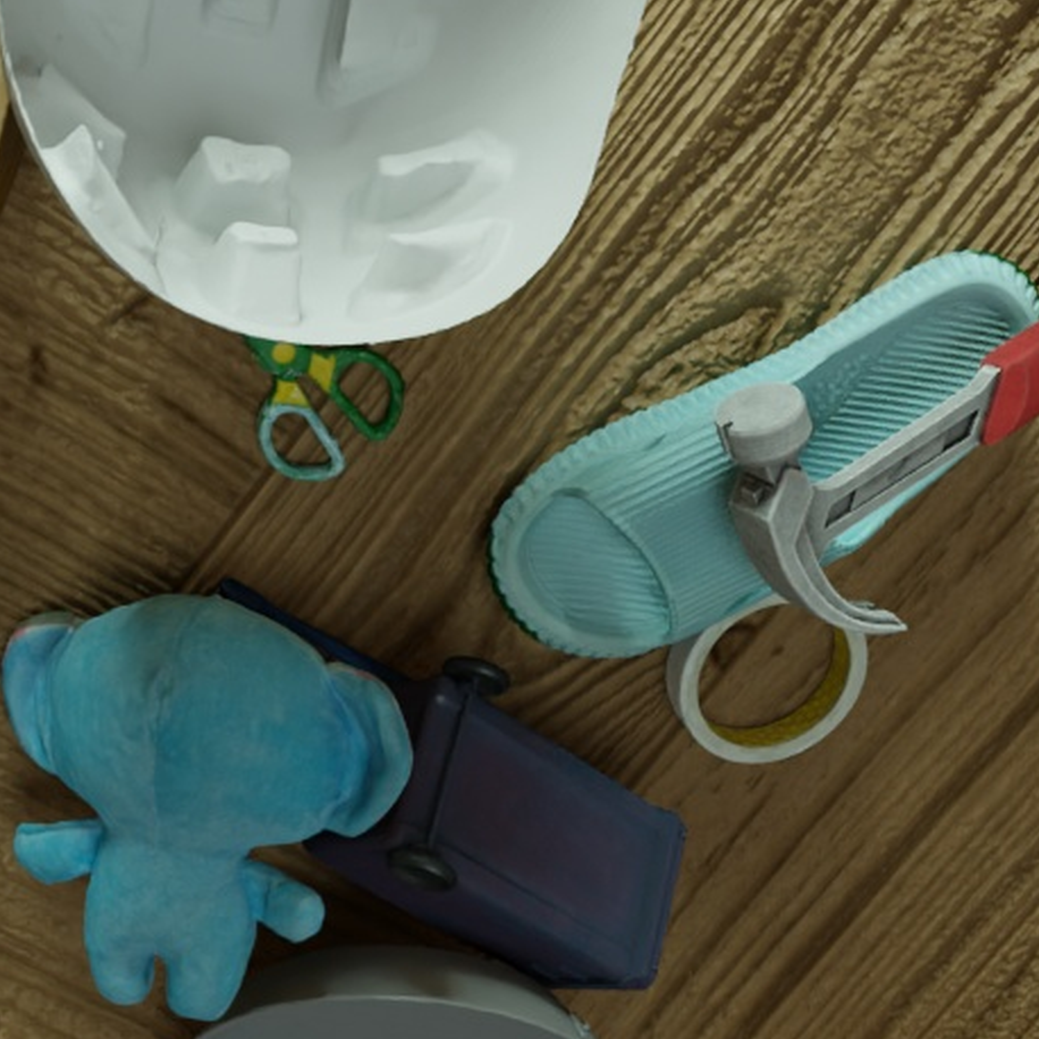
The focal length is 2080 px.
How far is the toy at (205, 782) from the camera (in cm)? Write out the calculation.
Edge pixels: (205, 596), (205, 1023)
Actual span ≈ 18.1 cm
Span in pixels = 1023 − 596 = 427 px
Distance from the camera = focal length × actual span / span in pixels = 2080 × 18.1 / 427 = 88.2 cm
